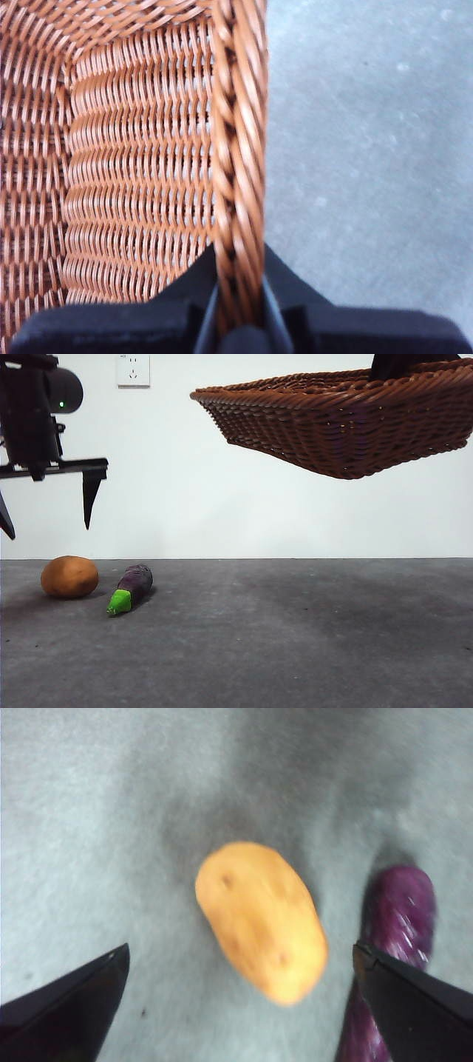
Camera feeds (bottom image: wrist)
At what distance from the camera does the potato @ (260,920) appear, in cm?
I'd estimate 17.3 centimetres.

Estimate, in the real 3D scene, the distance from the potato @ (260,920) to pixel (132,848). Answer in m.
Around 0.100 metres, point to point.

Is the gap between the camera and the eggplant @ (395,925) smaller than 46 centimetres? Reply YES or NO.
YES

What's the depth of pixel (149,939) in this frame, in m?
The camera is 0.221 metres from pixel (149,939).

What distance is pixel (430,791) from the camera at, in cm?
Close to 24.5 centimetres.

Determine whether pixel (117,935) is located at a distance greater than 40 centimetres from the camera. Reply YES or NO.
NO

